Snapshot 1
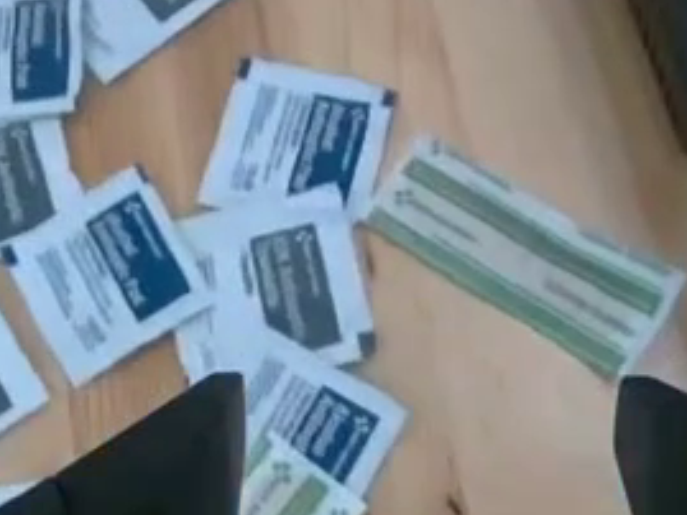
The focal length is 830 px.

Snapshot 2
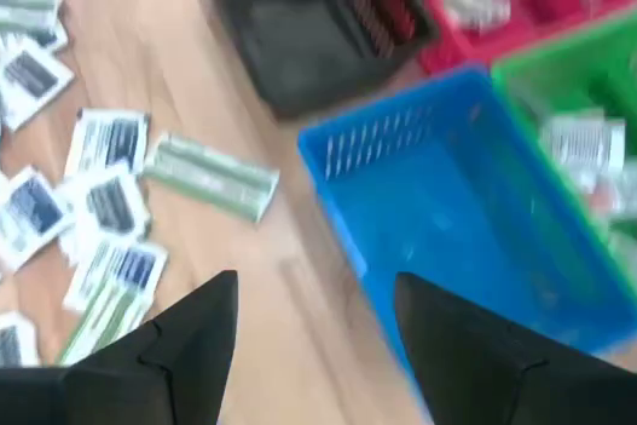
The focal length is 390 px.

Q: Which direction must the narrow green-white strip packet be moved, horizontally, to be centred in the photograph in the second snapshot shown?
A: right
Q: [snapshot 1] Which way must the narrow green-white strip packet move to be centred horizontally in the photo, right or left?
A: left
